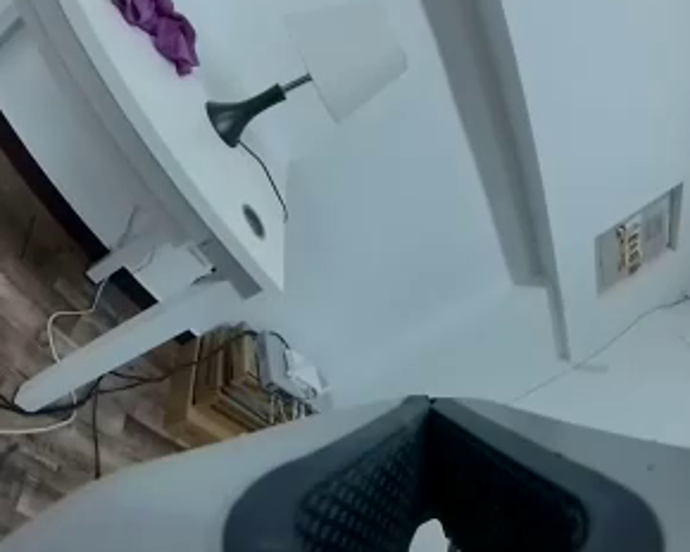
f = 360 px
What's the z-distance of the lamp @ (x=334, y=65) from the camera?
About 20.5 inches

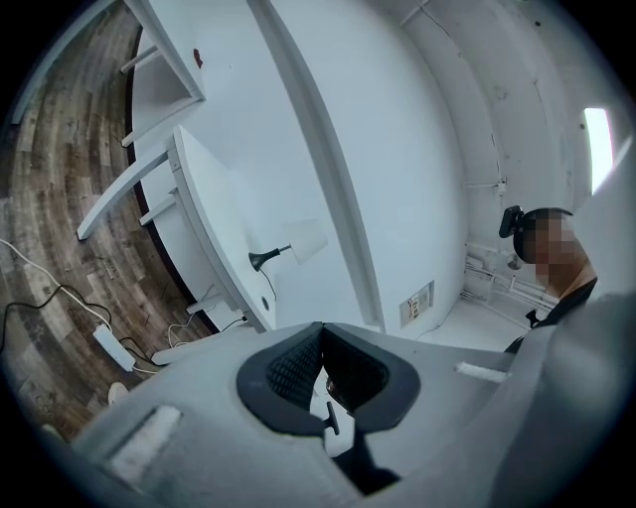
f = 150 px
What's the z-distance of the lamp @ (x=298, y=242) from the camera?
About 24.4 inches

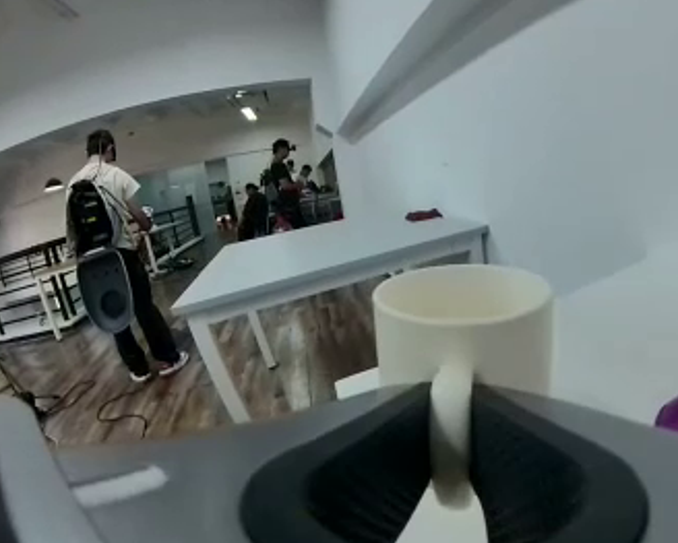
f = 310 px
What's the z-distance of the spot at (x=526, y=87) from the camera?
About 23.5 inches

